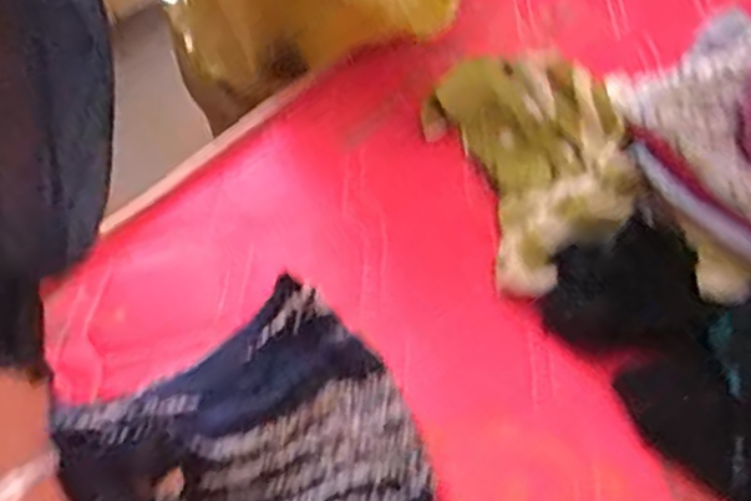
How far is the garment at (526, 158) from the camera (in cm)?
71.0
